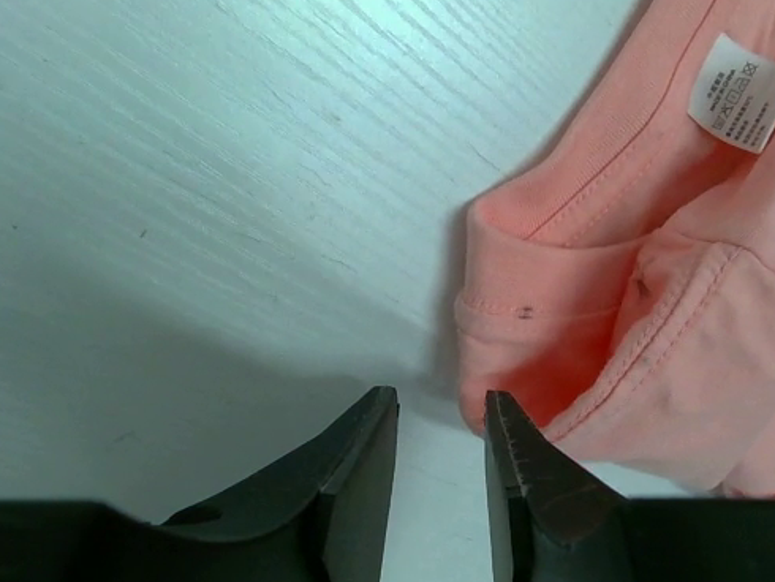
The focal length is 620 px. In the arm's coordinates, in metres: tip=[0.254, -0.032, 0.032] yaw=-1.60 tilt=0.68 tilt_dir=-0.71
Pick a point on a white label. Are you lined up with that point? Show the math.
White label: at (744, 90)
Spot straight below the gripper: (403, 367)
Error right in the picture ~ 0.105 m
Error up in the picture ~ 0.070 m
Picture right, in the arm's axes = (cos(yaw), sin(yaw)) = (cos(-1.60), sin(-1.60)) = (-0.029, -1.000)
Picture up, in the arm's axes = (-sin(yaw), cos(yaw)) = (1.000, -0.029)
Move = error right * picture right + error up * picture up = 0.105 * (-0.029, -1.000) + 0.070 * (1.000, -0.029) = (0.067, -0.107) m
New position = tip + move = (0.254, -0.032) + (0.067, -0.107) = (0.321, -0.139) m
Distance to move = sqrt(0.067**2 + (-0.107)**2) = 0.126 m
Lined up (within 0.02 m)? 0.126 >= 0.02, so no
